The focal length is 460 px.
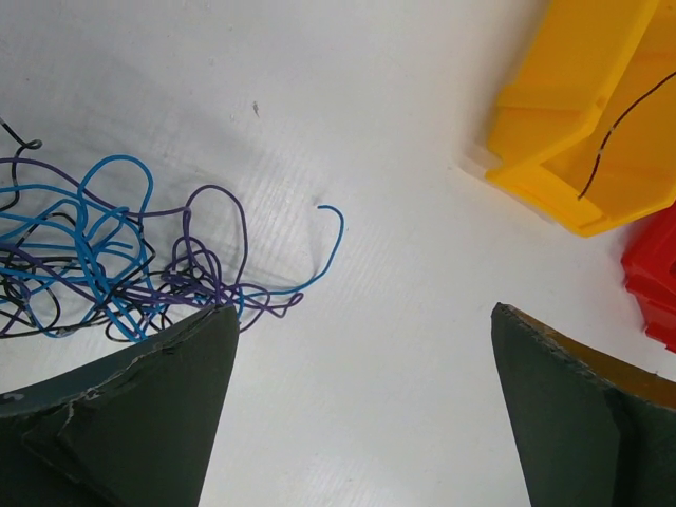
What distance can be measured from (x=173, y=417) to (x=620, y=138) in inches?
14.01

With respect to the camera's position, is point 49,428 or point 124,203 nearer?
point 49,428

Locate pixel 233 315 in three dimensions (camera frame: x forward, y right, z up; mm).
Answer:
(149, -33, -20)

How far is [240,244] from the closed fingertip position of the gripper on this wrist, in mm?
124

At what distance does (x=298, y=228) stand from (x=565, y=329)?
0.29m

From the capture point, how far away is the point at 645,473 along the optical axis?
0.06 m

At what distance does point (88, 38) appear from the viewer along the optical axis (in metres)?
0.20

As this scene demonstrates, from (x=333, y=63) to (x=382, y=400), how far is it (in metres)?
0.23

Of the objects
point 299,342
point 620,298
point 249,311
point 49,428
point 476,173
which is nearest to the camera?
point 49,428

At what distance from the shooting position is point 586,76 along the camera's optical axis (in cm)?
24.5

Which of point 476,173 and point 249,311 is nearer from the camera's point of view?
point 249,311

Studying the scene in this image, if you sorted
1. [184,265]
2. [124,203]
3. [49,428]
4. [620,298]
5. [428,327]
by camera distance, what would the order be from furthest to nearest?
[620,298] > [428,327] > [184,265] > [124,203] > [49,428]

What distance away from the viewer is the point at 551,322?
1.309 ft

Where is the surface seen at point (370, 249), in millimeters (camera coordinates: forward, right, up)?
(291, 21, 2)

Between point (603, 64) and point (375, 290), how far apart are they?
0.18 meters

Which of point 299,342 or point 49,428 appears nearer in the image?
point 49,428

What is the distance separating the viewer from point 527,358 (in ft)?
0.37

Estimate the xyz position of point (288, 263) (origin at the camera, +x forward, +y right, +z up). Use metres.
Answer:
(0.270, -0.028, -0.006)

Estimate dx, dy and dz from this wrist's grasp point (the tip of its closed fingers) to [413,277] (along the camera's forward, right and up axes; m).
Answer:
(0.164, 0.044, 0.004)

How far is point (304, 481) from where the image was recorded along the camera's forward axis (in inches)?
12.84

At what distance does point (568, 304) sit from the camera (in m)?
0.40

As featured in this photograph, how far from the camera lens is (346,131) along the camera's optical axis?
260mm

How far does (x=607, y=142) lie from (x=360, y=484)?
1.065 feet

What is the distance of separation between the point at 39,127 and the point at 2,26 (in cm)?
3.8

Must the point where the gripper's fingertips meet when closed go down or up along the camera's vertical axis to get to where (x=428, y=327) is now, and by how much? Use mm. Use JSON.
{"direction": "down", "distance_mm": 35}

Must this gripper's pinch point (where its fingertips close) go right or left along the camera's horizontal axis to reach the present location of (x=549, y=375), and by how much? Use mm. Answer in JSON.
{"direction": "right", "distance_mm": 39}

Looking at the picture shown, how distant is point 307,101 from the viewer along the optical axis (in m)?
0.25
